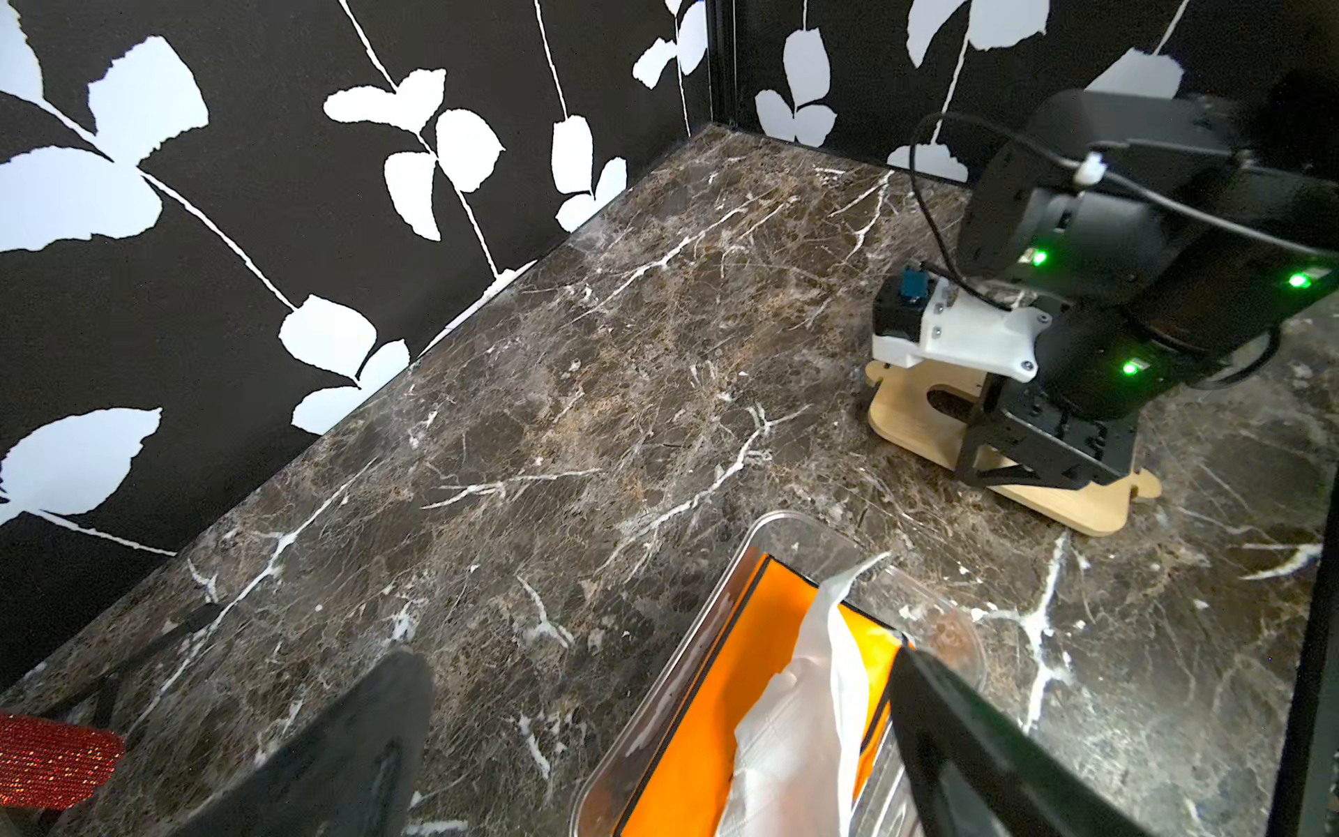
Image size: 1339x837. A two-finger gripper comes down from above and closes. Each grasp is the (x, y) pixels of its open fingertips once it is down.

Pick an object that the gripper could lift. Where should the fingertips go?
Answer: [[162, 625], [212, 638]]

